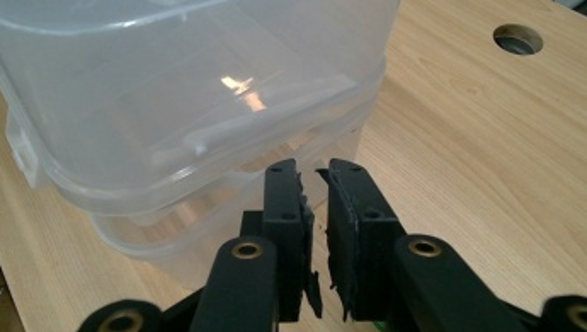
the point at (421, 249) camera range = 2.8 inches
sensor-to-point at (450, 120) distance = 13.4 inches
depth at the point at (490, 218) = 11.4 inches
Euclidean distance the point at (490, 218) to the point at (439, 169) = 2.1 inches
d(the point at (421, 176), the point at (450, 120)) = 2.7 inches
range to the point at (439, 169) = 12.3 inches
the point at (397, 120) depth from viewpoint = 13.5 inches
